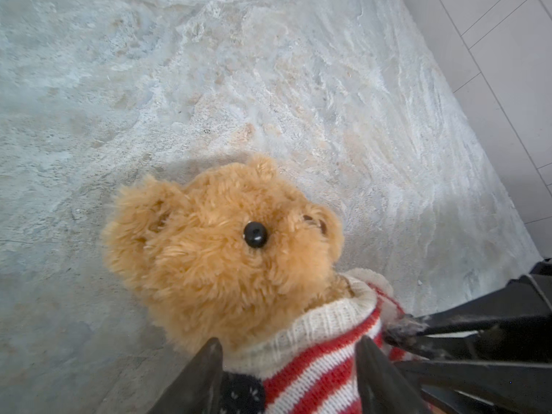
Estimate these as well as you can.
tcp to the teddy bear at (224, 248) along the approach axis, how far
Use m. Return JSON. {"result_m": 0.060}
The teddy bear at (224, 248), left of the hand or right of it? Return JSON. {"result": "left"}
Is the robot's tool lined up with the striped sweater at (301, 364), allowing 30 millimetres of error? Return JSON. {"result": false}
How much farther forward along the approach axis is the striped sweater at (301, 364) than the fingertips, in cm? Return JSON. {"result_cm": 2.2}
